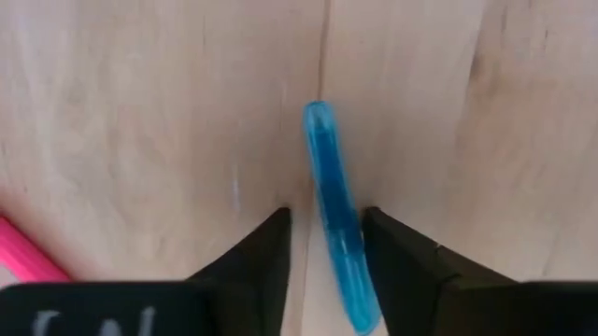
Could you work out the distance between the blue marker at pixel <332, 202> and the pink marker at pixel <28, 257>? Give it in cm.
~10.5 cm
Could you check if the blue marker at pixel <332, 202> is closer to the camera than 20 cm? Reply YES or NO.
YES
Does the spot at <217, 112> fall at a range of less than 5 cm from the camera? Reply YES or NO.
NO
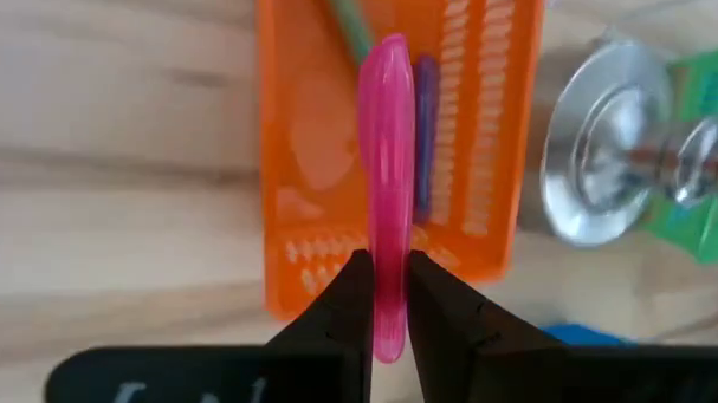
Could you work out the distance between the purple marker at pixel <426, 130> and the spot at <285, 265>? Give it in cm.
~9.9 cm
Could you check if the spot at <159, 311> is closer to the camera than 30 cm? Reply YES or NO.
YES
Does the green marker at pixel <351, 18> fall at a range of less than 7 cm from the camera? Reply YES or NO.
NO
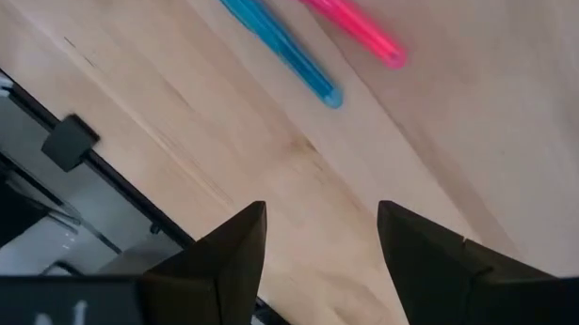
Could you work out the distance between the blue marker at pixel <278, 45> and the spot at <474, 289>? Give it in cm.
~13.1 cm
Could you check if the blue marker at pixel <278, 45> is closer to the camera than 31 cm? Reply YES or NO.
YES
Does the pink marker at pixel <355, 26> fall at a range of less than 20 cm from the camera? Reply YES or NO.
YES
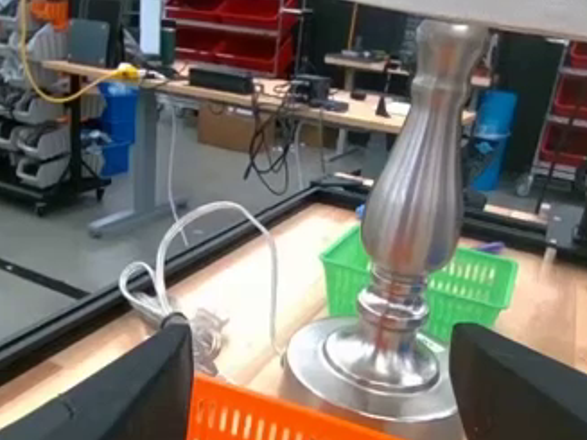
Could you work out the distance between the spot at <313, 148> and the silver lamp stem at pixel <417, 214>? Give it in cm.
~303.6 cm
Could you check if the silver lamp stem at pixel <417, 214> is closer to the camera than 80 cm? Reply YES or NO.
YES
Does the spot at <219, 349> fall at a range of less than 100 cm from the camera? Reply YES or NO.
YES
